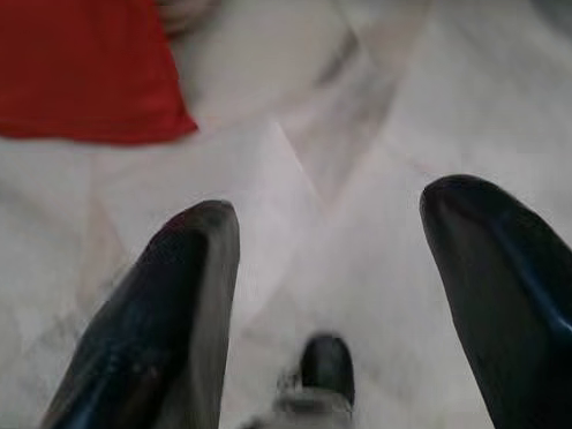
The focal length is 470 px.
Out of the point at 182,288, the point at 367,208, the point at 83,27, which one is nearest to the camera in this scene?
the point at 182,288

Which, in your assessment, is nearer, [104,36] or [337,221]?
[104,36]

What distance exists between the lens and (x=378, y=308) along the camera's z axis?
2.157 ft

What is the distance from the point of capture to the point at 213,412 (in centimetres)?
7.2

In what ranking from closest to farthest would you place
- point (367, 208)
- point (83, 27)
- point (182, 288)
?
point (182, 288) → point (83, 27) → point (367, 208)

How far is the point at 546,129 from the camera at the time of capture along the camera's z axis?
66.7cm

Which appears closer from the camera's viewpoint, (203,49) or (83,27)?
(83,27)

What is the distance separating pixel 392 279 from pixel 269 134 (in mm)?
283

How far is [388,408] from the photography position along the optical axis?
64.8cm

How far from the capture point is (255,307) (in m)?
0.681

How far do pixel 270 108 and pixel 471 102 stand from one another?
30.3cm

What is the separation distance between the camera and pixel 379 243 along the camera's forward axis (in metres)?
0.664

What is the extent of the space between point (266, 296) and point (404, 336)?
202 millimetres

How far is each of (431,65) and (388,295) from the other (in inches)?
14.10

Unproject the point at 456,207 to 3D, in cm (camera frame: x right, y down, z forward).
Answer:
(3.0, -0.1, 8.1)

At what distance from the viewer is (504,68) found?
0.709 meters

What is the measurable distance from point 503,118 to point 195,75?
0.487 m

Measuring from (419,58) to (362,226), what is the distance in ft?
0.920

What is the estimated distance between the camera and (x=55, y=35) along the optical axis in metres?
0.507

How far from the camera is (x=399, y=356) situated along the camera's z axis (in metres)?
0.650

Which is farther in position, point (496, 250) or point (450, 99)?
point (450, 99)

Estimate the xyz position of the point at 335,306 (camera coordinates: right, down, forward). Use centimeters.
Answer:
(6.9, 13.1, 66.6)

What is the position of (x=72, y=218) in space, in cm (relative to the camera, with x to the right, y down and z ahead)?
(-34.1, 0.6, 74.3)
